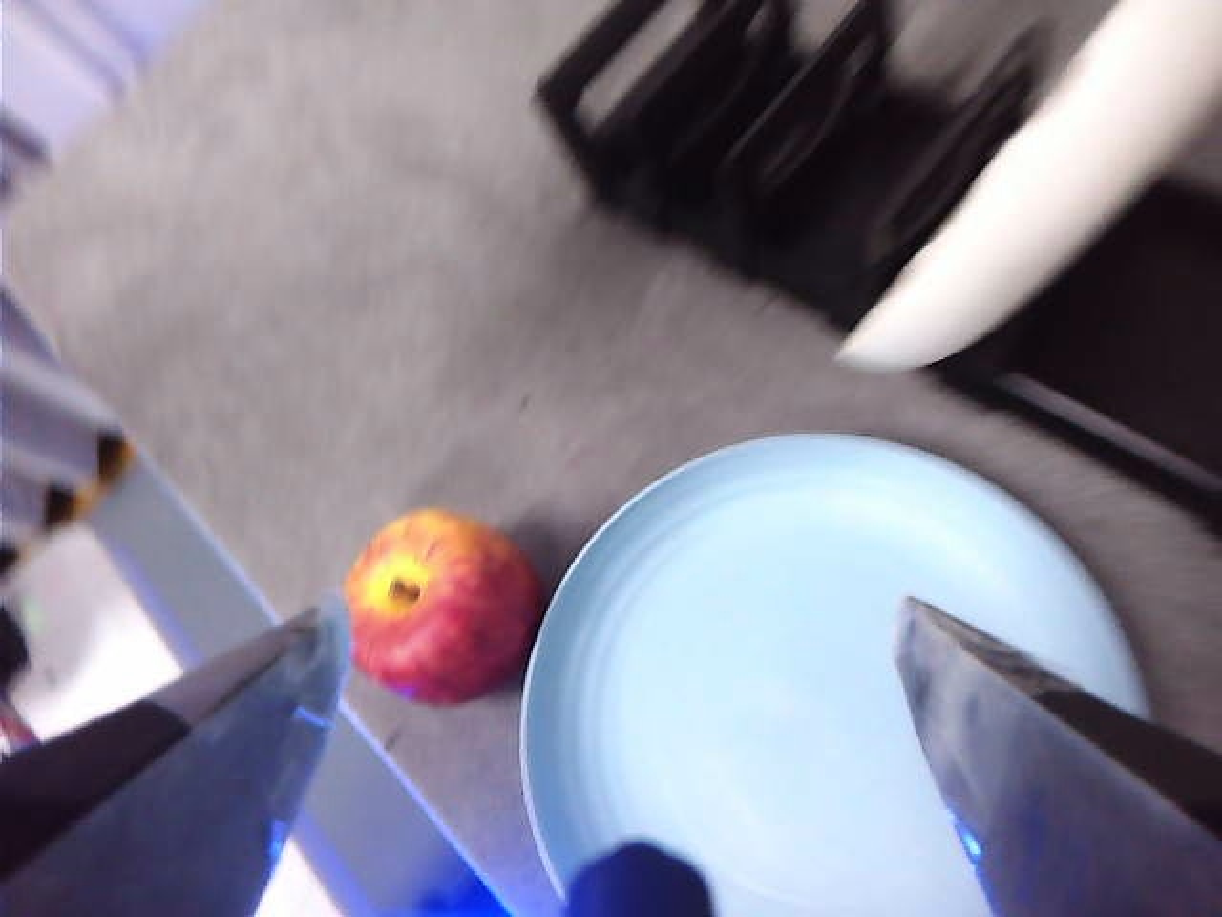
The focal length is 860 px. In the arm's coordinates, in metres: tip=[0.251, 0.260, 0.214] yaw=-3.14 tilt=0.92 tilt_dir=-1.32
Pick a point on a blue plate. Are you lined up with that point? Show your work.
Blue plate: at (715, 715)
Going straight down, the gripper lands at: (790, 796)
Offset right in the picture ≈ -0.025 m
Offset up in the picture ≈ 0.028 m
Picture right, in the arm's axes = (cos(yaw), sin(yaw)) = (cos(-3.14), sin(-3.14)) = (-1.000, -0.002)
Picture up, in the arm's axes = (-sin(yaw), cos(yaw)) = (0.002, -1.000)
Move = offset right × picture right + offset up × picture up = -0.025 × (-1.000, -0.002) + 0.028 × (0.002, -1.000) = (0.025, -0.028) m
Goal = tip + move = (0.251, 0.260) + (0.025, -0.028) = (0.276, 0.232) m
Distance to move = √(0.025² + (-0.028)²) = 0.038 m
Lined up (within 0.02 m)? 0.038 ≥ 0.02, so no
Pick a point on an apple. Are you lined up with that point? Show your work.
Apple: at (443, 593)
Going straight down, the gripper lands at: (790, 796)
Offset right in the picture ≈ -0.110 m
Offset up in the picture ≈ 0.063 m
Picture right, in the arm's axes = (cos(yaw), sin(yaw)) = (cos(-3.14), sin(-3.14)) = (-1.000, -0.002)
Picture up, in the arm's axes = (-sin(yaw), cos(yaw)) = (0.002, -1.000)
Move = offset right × picture right + offset up × picture up = -0.110 × (-1.000, -0.002) + 0.063 × (0.002, -1.000) = (0.110, -0.063) m
Goal = tip + move = (0.251, 0.260) + (0.110, -0.063) = (0.361, 0.197) m
Distance to move = √(0.110² + (-0.063)²) = 0.127 m
Lined up (within 0.02 m)? 0.127 ≥ 0.02, so no
